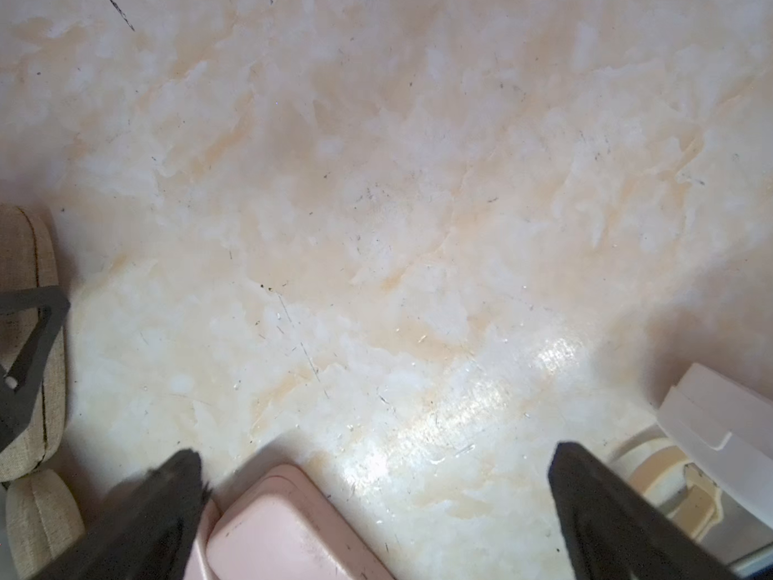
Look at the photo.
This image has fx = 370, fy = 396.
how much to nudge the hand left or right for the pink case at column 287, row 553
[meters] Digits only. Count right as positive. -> -0.053
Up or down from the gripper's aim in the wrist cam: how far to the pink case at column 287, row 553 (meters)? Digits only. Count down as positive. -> 0.156
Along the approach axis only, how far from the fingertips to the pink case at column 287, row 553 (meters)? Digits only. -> 0.066
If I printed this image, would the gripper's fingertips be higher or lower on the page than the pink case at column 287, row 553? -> higher
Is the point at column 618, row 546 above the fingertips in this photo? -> no
